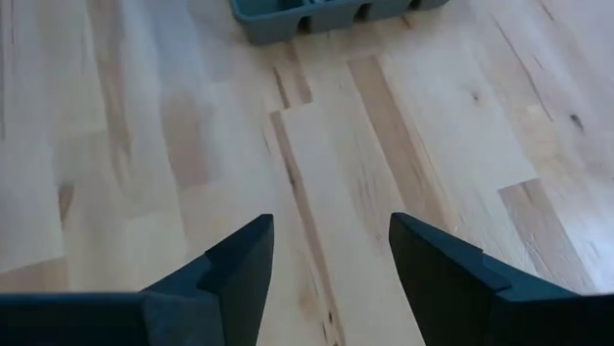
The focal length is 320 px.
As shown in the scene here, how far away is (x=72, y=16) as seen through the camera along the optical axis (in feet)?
0.963

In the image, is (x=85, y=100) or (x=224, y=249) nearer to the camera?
(x=224, y=249)

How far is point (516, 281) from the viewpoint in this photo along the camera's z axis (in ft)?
0.202

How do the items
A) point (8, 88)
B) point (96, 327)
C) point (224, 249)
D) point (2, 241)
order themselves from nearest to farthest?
point (96, 327)
point (224, 249)
point (2, 241)
point (8, 88)

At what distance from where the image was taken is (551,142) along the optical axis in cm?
30.1

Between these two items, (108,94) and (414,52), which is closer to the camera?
(108,94)

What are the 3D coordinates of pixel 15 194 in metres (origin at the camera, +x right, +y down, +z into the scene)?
(-0.226, 0.017, 0.243)

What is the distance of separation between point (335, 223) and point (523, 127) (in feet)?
0.681

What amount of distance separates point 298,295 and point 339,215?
7.1 centimetres

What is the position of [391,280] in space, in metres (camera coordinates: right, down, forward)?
(0.067, 0.085, 0.250)

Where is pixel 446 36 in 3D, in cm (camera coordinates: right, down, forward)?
(14.3, -14.0, 32.6)

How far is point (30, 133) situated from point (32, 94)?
3.7 centimetres

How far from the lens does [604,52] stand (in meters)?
0.339

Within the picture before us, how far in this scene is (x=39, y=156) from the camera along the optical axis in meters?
0.253

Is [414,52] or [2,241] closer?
[2,241]

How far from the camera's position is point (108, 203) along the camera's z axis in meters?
0.248

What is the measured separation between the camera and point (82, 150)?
25.8 cm

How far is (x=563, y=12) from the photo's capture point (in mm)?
351

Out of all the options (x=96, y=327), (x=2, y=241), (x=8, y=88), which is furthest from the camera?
(x=8, y=88)

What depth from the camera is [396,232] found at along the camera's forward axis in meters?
0.101

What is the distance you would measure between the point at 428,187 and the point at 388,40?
153 millimetres

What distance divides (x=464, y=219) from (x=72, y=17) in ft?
1.308

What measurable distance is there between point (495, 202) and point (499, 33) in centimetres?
18.6
